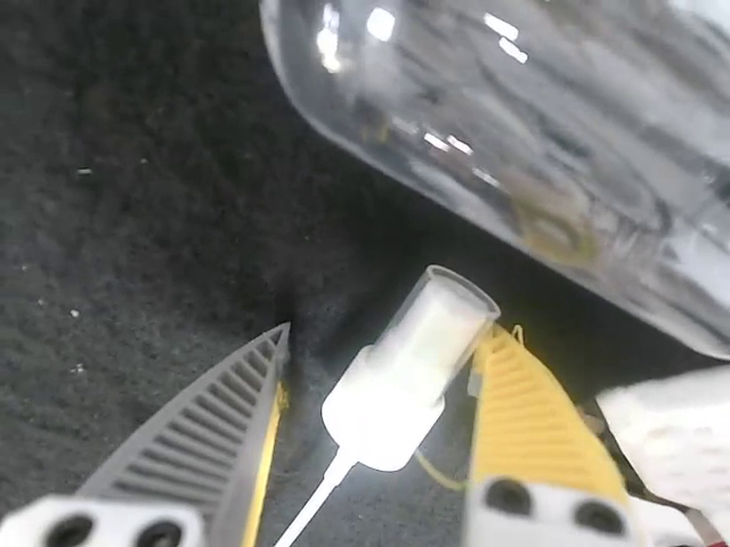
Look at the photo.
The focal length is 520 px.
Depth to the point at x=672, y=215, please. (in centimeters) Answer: 11.7 centimeters
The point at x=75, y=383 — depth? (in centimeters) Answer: 13.2 centimeters
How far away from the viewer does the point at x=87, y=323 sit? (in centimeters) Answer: 12.5 centimeters
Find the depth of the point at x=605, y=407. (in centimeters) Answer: 14.0 centimeters
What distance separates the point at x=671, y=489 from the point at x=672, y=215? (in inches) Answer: 3.2 inches
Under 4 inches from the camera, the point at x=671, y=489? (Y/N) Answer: N
